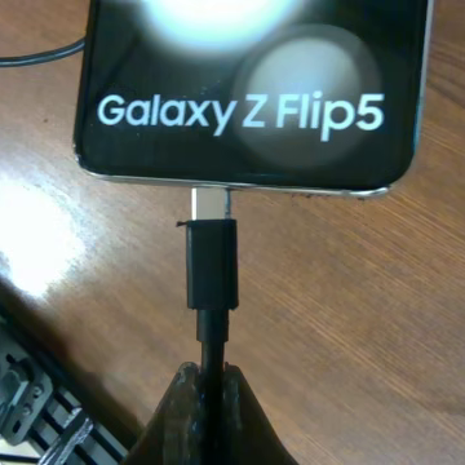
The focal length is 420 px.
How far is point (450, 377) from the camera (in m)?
0.26
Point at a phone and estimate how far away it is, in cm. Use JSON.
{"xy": [247, 92], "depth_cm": 8.5}
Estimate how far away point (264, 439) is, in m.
0.06
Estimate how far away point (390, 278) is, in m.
0.28
